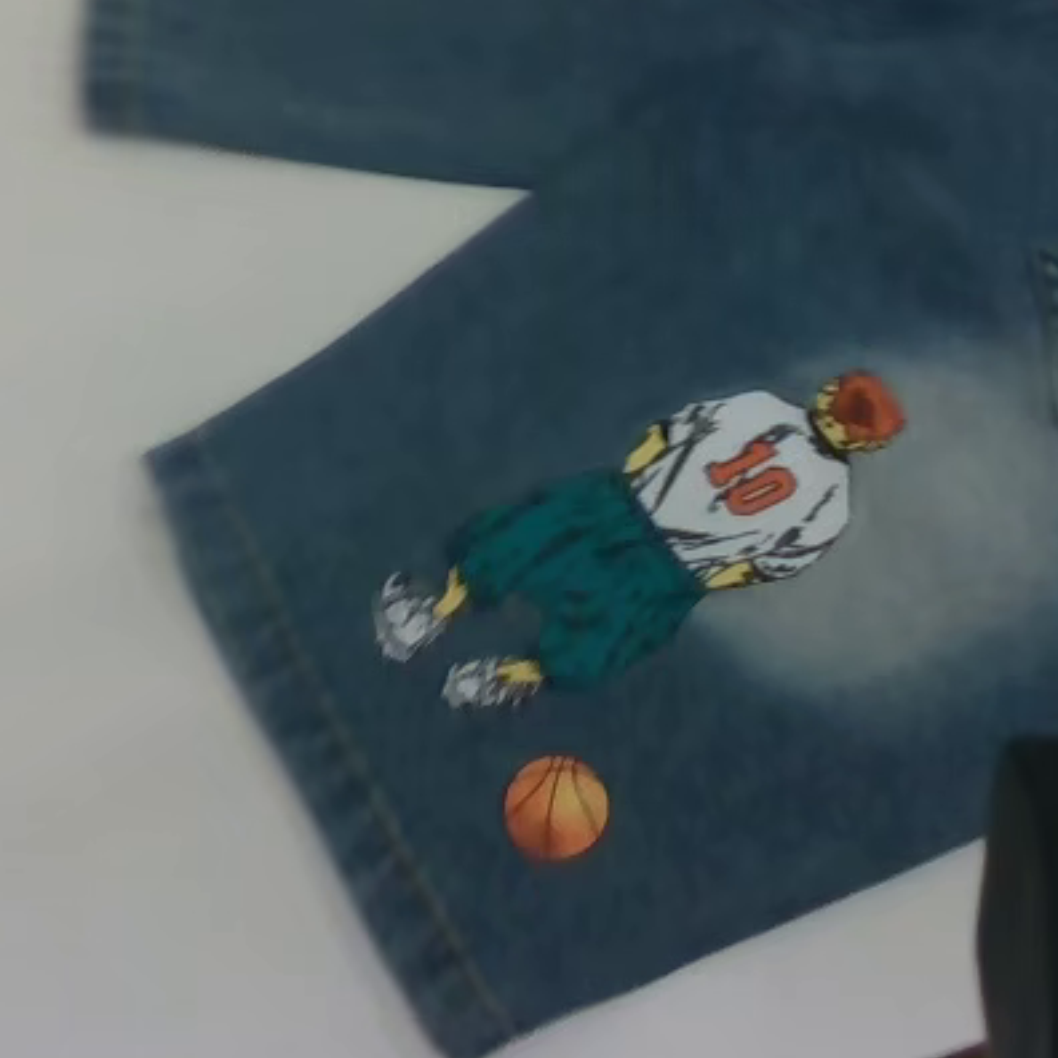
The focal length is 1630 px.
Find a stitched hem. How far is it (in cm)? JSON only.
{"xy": [452, 997], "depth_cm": 38.7}
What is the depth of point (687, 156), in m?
0.469
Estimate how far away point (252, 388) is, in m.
0.448
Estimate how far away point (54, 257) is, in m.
0.460
